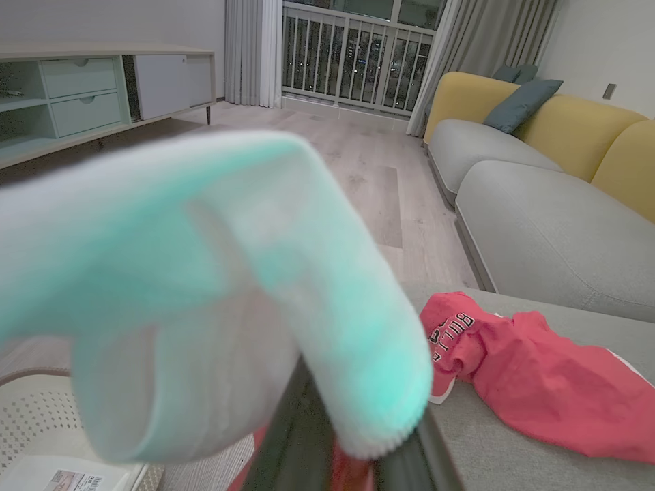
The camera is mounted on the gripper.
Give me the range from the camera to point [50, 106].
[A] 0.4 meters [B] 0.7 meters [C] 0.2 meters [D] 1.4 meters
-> D
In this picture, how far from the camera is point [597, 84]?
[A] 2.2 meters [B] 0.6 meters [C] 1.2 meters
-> A
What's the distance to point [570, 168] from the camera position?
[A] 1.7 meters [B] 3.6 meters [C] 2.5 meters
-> A
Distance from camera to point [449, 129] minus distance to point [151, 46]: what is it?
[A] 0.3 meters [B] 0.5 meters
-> A
